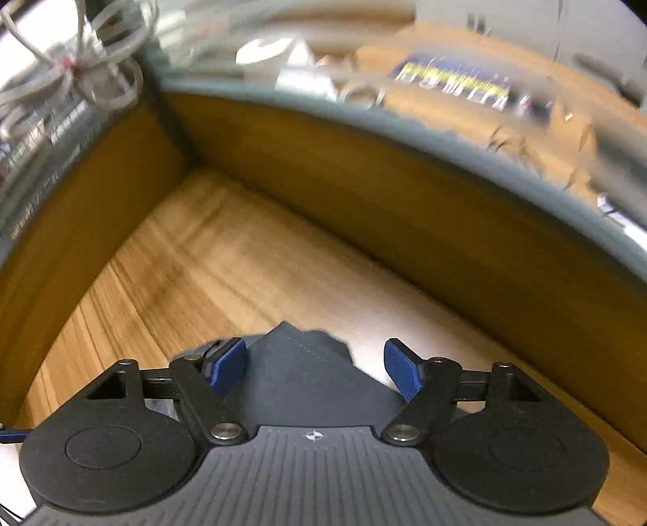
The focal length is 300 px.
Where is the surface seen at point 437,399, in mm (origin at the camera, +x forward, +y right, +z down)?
(72, 29, 32)

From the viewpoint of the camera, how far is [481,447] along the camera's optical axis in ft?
0.160

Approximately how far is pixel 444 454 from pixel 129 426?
68 mm

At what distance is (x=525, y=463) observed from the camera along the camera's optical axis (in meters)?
0.042

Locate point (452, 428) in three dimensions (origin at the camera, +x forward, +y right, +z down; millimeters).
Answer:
(56, 27, 32)

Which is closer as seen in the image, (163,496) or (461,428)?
(163,496)

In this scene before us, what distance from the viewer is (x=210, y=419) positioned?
2.39 inches

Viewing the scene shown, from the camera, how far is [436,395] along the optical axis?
0.243 ft

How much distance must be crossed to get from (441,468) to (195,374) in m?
0.072

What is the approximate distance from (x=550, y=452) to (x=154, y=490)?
0.253 feet

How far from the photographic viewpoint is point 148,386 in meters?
0.079

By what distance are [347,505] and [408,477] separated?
0.013 m

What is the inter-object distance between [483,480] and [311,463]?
0.033 metres

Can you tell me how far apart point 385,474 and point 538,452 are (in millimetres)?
34

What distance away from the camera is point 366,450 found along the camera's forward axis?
0.172ft

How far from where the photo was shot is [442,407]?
0.069 m

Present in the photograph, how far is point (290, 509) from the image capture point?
0.124ft

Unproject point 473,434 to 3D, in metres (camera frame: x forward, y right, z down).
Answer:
(0.053, 0.031, 0.033)

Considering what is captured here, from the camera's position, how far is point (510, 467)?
0.042m
